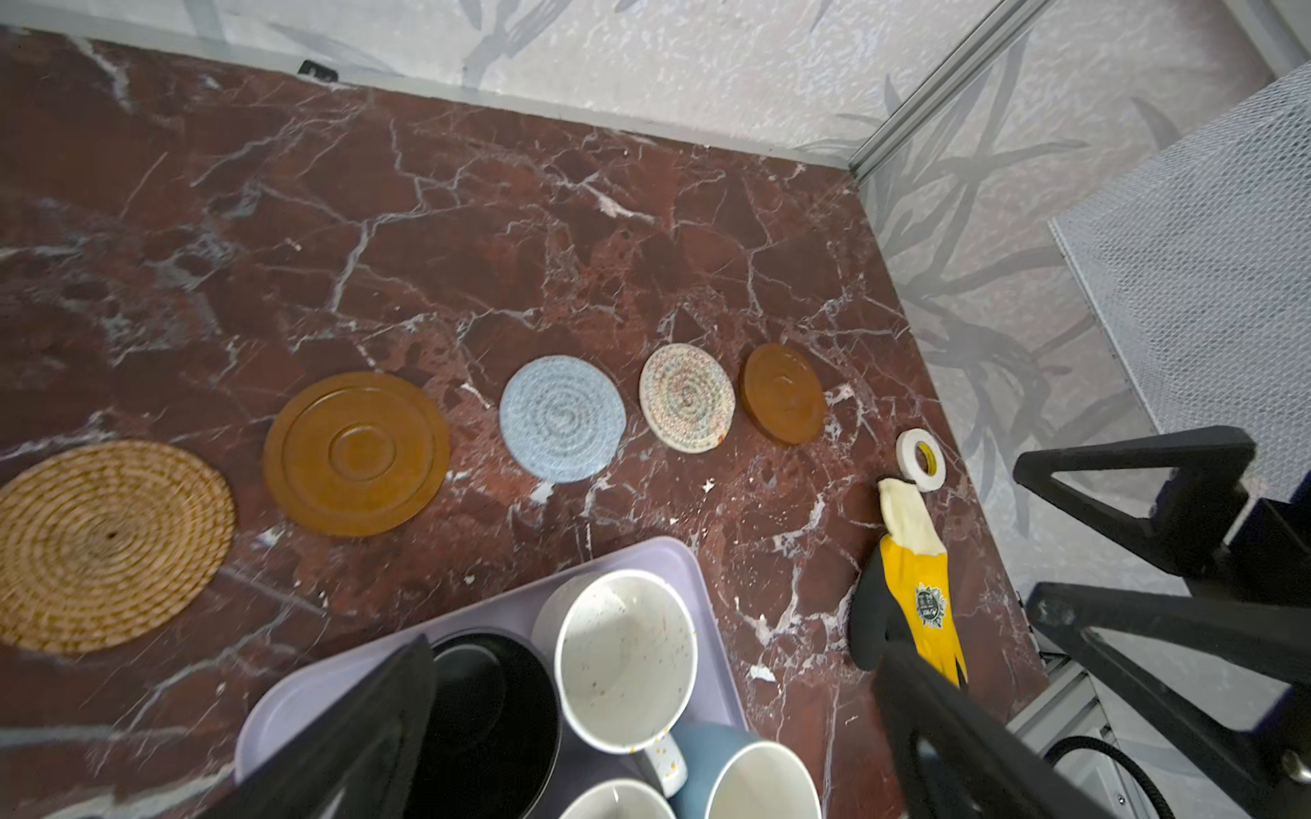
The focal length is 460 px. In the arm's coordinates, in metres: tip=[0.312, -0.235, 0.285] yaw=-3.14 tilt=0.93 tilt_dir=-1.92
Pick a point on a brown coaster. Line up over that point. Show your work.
Brown coaster: at (357, 448)
Where the gripper would land: (506, 637)
Gap right in the image ≈ -0.098 m
Gap up in the image ≈ 0.110 m
Image right, in the arm's axes = (cos(yaw), sin(yaw)) = (cos(-3.14), sin(-3.14)) = (-1.000, -0.002)
Image up, in the arm's axes = (-sin(yaw), cos(yaw)) = (0.002, -1.000)
Move = gap right · image right + gap up · image up = -0.098 · (-1.000, -0.002) + 0.110 · (0.002, -1.000) = (0.098, -0.110) m
New position = tip + move = (0.312, -0.235) + (0.098, -0.110) = (0.410, -0.345) m
Distance to move = √(0.098² + (-0.110)²) = 0.147 m
Lined up already (within 0.02 m)? 0.147 ≥ 0.02, so no
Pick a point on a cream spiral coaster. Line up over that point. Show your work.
Cream spiral coaster: at (120, 516)
Where the gripper would land: (506, 637)
Gap right in the image ≈ -0.205 m
Gap up in the image ≈ 0.060 m
Image right, in the arm's axes = (cos(yaw), sin(yaw)) = (cos(-3.14), sin(-3.14)) = (-1.000, -0.002)
Image up, in the arm's axes = (-sin(yaw), cos(yaw)) = (0.002, -1.000)
Move = gap right · image right + gap up · image up = -0.205 · (-1.000, -0.002) + 0.060 · (0.002, -1.000) = (0.205, -0.060) m
New position = tip + move = (0.312, -0.235) + (0.205, -0.060) = (0.517, -0.295) m
Distance to move = √(0.205² + (-0.060)²) = 0.214 m
Lined up already (within 0.02 m)? 0.214 ≥ 0.02, so no
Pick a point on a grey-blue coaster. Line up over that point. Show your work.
Grey-blue coaster: at (562, 405)
Where the gripper would land: (506, 637)
Gap right in the image ≈ 0.043 m
Gap up in the image ≈ 0.164 m
Image right, in the arm's axes = (cos(yaw), sin(yaw)) = (cos(-3.14), sin(-3.14)) = (-1.000, -0.002)
Image up, in the arm's axes = (-sin(yaw), cos(yaw)) = (0.002, -1.000)
Move = gap right · image right + gap up · image up = 0.043 · (-1.000, -0.002) + 0.164 · (0.002, -1.000) = (-0.043, -0.164) m
New position = tip + move = (0.312, -0.235) + (-0.043, -0.164) = (0.269, -0.399) m
Distance to move = √((-0.043)² + (-0.164)²) = 0.170 m
Lined up already (within 0.02 m)? 0.170 ≥ 0.02, so no
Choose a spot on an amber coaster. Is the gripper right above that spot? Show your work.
Amber coaster: at (780, 382)
Where the gripper would land: (506, 637)
Gap right in the image ≈ 0.282 m
Gap up in the image ≈ 0.228 m
Image right, in the arm's axes = (cos(yaw), sin(yaw)) = (cos(-3.14), sin(-3.14)) = (-1.000, -0.002)
Image up, in the arm's axes = (-sin(yaw), cos(yaw)) = (0.002, -1.000)
Move = gap right · image right + gap up · image up = 0.282 · (-1.000, -0.002) + 0.228 · (0.002, -1.000) = (-0.282, -0.229) m
New position = tip + move = (0.312, -0.235) + (-0.282, -0.229) = (0.030, -0.464) m
Distance to move = √((-0.282)² + (-0.229)²) = 0.363 m
Lined up (within 0.02 m)? 0.363 ≥ 0.02, so no
